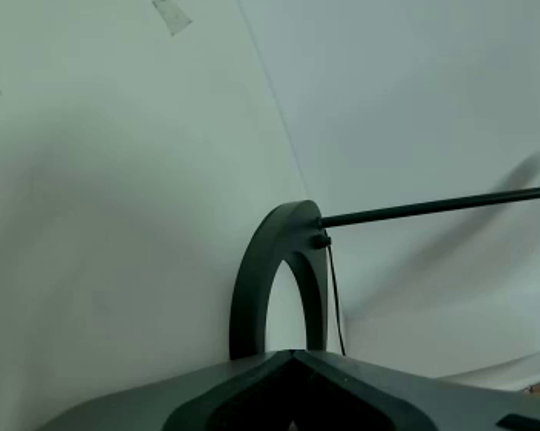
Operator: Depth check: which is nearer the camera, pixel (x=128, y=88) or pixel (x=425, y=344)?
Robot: Pixel (x=128, y=88).
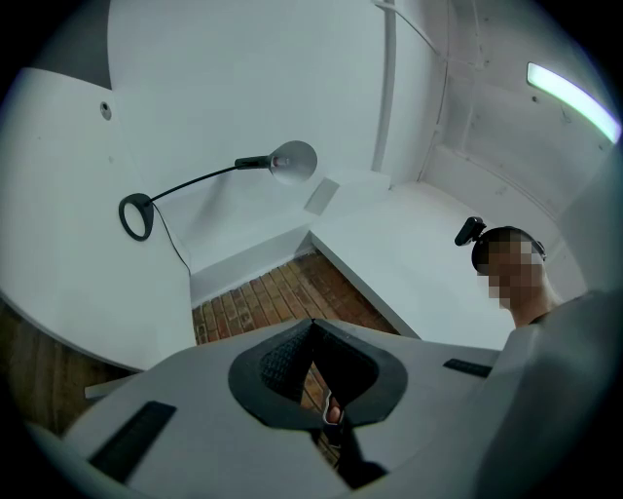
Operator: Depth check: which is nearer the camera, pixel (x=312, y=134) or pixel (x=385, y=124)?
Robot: Pixel (x=312, y=134).
